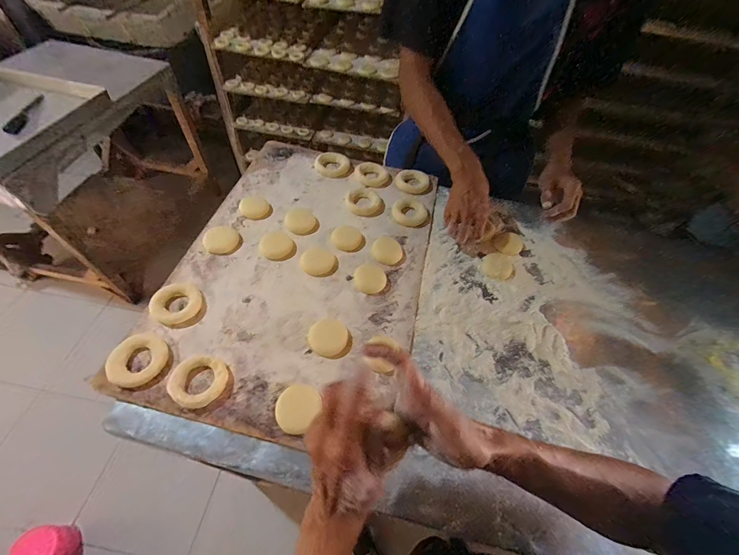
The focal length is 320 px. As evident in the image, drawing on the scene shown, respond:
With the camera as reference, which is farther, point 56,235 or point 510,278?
point 56,235

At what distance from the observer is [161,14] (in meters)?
1.423

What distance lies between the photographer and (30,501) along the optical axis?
1108 mm

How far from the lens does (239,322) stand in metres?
0.502

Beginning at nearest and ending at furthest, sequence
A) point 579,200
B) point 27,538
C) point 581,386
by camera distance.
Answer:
point 581,386
point 579,200
point 27,538

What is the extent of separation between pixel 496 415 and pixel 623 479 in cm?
16.4

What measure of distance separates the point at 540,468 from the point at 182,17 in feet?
6.659

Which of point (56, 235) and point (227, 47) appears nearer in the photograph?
point (56, 235)

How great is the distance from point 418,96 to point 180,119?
57.26 inches

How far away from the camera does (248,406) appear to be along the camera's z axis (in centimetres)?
43.2

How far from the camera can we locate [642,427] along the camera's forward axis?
465 mm

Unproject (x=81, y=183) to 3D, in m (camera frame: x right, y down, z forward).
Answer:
(-1.603, -0.520, 1.758)

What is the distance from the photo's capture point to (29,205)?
3.216 feet

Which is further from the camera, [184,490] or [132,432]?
[184,490]

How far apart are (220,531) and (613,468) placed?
1303mm

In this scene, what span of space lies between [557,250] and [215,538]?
140.7 centimetres

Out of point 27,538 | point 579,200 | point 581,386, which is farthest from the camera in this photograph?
point 27,538

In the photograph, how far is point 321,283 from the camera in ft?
1.819

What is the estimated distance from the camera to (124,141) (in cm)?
176.5

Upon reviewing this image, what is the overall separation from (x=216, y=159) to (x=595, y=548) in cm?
208.0

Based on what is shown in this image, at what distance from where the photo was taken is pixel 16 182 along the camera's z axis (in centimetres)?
93.4

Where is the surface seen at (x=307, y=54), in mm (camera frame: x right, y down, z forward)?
(-264, -947, 1347)

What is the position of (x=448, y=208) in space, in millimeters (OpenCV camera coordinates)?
(153, -134, 615)
